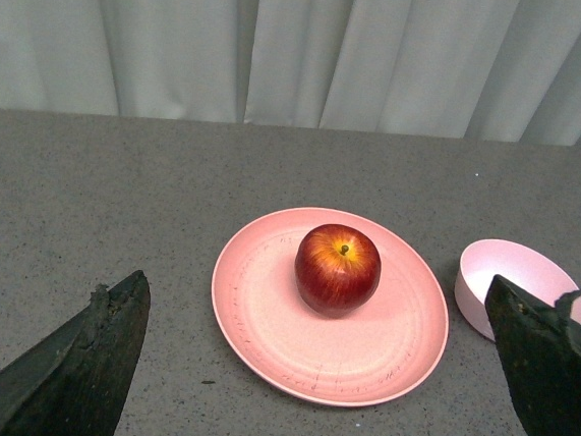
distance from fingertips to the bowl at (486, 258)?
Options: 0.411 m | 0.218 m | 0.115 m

0.411 m

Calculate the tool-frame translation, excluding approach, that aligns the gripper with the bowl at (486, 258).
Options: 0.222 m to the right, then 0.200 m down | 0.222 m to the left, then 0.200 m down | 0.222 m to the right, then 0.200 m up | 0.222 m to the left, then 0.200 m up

0.222 m to the right, then 0.200 m down

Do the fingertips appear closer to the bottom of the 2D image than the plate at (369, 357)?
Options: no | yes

no

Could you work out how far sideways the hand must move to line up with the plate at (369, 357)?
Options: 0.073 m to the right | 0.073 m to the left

0.073 m to the right

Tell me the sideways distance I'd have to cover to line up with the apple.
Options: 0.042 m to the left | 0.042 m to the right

0.042 m to the right

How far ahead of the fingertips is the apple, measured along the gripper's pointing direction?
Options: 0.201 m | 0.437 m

0.201 m

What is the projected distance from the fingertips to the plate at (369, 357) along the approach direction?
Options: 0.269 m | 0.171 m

0.171 m

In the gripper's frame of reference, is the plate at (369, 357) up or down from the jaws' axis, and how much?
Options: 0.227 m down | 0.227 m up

0.227 m down

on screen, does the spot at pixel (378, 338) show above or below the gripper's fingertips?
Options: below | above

below

